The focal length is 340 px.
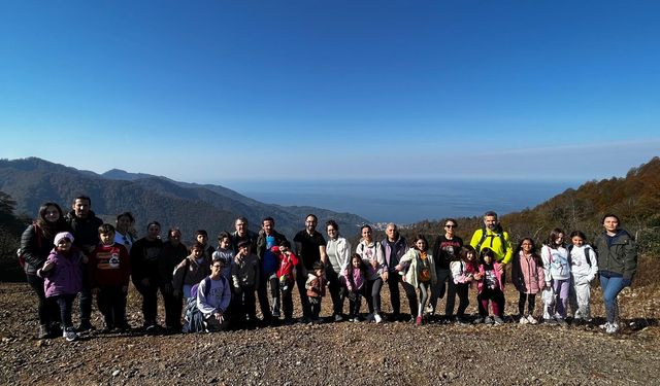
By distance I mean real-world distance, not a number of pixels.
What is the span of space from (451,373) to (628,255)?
4.28 m

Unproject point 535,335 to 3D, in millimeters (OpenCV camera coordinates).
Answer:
(3792, 2623, 6301)

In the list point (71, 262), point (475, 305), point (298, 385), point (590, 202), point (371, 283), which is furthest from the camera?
point (590, 202)

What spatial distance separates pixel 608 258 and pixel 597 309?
146 inches

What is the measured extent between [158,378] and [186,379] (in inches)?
14.8

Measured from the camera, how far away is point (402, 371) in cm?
486

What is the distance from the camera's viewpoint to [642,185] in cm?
3850

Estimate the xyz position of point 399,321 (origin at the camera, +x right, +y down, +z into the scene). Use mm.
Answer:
(1447, 2679, 7105)

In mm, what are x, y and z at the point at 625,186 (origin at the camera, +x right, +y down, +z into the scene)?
(36700, -769, 42469)

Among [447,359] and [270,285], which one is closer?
[447,359]

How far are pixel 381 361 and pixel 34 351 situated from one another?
5.43 metres

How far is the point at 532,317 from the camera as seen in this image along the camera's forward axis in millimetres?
7078

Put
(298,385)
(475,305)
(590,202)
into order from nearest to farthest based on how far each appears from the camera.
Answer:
(298,385) → (475,305) → (590,202)

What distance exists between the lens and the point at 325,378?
183 inches

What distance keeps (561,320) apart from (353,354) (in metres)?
4.61

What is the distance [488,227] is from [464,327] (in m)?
2.11

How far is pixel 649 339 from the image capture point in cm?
627

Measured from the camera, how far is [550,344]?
5.90 m

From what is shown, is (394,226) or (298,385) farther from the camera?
(394,226)

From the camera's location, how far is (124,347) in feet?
18.3

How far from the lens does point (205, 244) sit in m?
6.79

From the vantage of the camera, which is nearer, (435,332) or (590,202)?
(435,332)

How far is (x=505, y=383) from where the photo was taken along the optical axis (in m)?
4.57
